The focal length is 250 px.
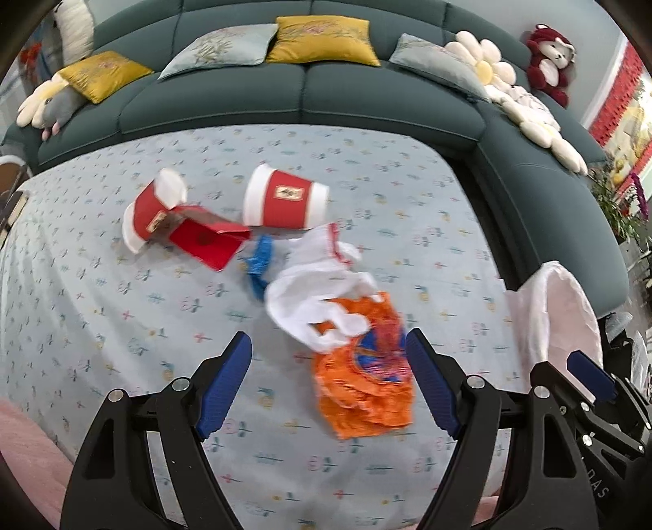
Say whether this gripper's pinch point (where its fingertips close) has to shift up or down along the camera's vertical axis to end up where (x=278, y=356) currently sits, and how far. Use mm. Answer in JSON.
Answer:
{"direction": "down", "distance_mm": 47}

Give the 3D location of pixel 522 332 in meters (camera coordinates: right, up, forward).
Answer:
(0.244, -0.083, 0.236)

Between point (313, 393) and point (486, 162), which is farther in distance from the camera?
point (486, 162)

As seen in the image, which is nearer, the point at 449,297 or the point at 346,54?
the point at 449,297

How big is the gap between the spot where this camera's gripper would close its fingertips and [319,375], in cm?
7.8

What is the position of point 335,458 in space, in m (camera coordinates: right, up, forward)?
(0.007, -0.165, 0.169)

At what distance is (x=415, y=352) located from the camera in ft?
0.33

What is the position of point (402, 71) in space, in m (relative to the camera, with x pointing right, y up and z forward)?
(0.298, 0.763, 0.738)

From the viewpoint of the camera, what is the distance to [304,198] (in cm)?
26.0

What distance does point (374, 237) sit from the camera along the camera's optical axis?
0.29m

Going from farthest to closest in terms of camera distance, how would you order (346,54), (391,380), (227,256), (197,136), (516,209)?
(346,54) > (516,209) > (197,136) > (227,256) > (391,380)

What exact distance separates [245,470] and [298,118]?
0.86 metres

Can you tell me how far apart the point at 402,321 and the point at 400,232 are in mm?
113

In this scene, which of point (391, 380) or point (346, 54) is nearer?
point (391, 380)

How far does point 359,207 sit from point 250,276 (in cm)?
16.0

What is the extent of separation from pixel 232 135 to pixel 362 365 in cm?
40.1

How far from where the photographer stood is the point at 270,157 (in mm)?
345

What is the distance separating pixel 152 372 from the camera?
0.595ft

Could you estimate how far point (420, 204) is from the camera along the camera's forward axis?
32.6 cm

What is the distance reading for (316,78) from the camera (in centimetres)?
66.9

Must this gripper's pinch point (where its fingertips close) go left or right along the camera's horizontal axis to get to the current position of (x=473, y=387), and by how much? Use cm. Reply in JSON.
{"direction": "right", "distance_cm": 5.0}

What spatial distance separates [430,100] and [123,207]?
931 millimetres

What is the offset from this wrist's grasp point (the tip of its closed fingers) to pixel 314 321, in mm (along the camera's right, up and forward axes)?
(-10, -11, 72)

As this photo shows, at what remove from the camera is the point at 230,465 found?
153 millimetres

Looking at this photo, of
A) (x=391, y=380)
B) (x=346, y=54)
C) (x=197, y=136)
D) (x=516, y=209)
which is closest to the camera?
(x=391, y=380)

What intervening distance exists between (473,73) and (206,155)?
3.516 ft

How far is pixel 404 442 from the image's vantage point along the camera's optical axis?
0.18 metres
